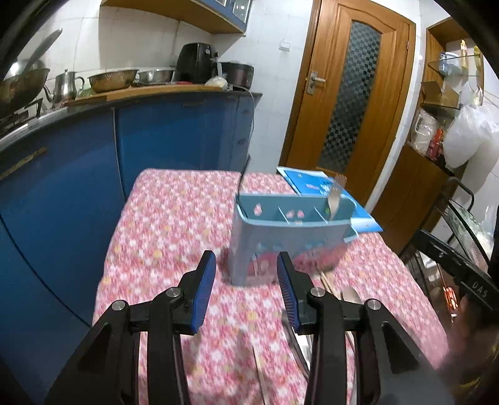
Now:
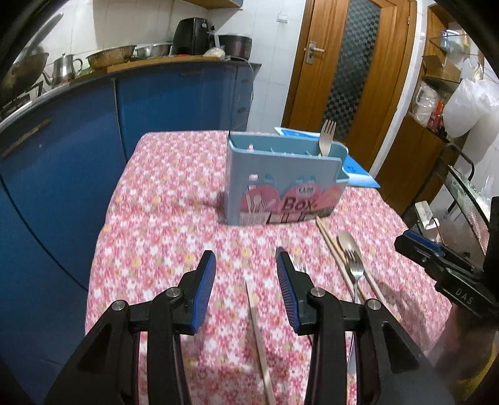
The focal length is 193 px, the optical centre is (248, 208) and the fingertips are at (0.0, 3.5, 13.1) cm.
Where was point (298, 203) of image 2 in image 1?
[305, 265]
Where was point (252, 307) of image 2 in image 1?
[259, 369]
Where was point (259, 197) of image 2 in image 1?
[266, 263]
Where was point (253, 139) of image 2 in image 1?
[261, 199]
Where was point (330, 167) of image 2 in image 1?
[340, 230]
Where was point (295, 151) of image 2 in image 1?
[303, 209]
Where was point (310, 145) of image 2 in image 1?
[318, 202]
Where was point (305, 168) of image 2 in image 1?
[315, 234]
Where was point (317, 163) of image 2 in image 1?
[327, 228]
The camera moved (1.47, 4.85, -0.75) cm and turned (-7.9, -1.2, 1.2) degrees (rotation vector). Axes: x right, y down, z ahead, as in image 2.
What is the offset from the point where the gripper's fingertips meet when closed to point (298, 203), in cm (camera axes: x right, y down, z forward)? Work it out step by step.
Match in image 1: (305, 265)
Lens distortion: too large to triangulate
Depth by eye ≈ 26.1 cm
Right of the camera ≈ 6.9 cm
Down from the camera ≈ -0.6 cm
From the fingertips = (right, down, depth) - fingertips = (6.9, -0.6, 26.1) - (0.0, 3.5, 13.1) = (6.9, -4.1, 13.0) cm
Is that point where the fingertips would close? no
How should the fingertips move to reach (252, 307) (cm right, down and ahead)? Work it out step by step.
Match in image 1: (259, 369)
Lens distortion: too large to triangulate
Depth by eye ≈ 18.6 cm
Right of the camera ≈ 0.4 cm
Down from the camera ≈ 10.7 cm
From the fingertips = (right, down, depth) - fingertips = (0.4, 10.7, 18.6) - (0.0, 3.5, 13.1) = (0.4, 7.2, 5.5) cm
Is that point where the fingertips would close? no
